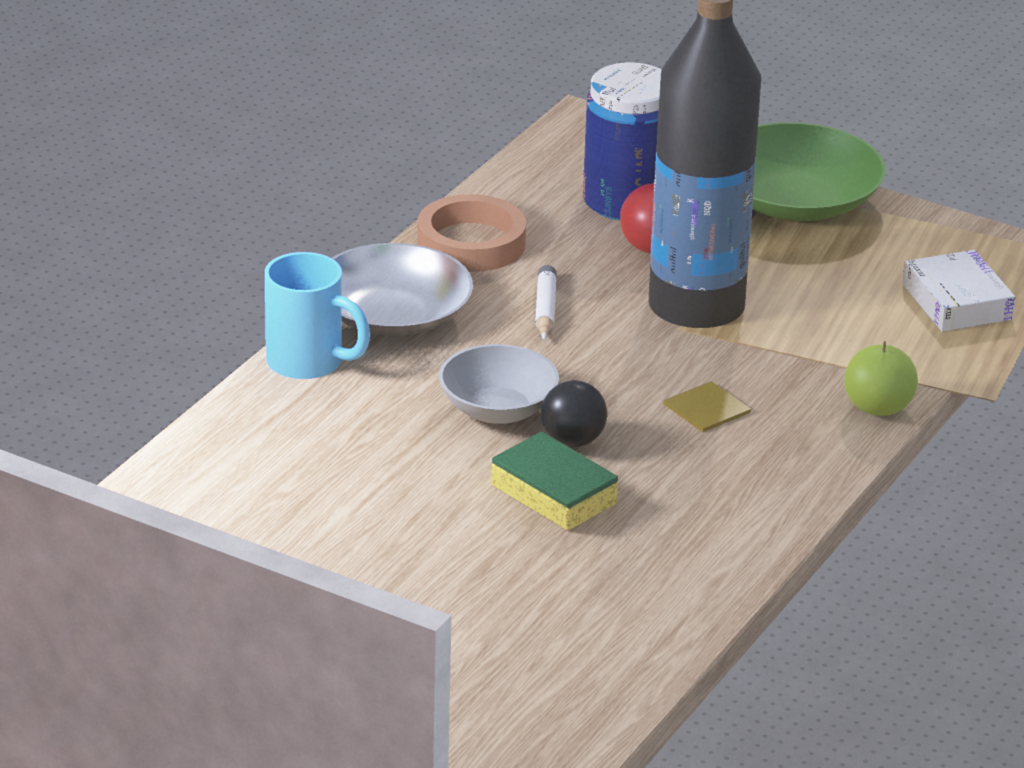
Question: What's the camera depth reading for the jar at (620, 135)? [metres]
Answer: around 3.36 m

Question: What depth would a depth sensor at the camera report for the sponge at (554, 480)? [metres]
Answer: around 3.00 m

Question: What distance is there between the bottle at (704, 174) and the sponge at (554, 480)? [metres]
Answer: around 0.34 m

Question: Checking: how far is the bottle at (704, 174) from my camera right now? [metres]
Answer: around 3.17 m

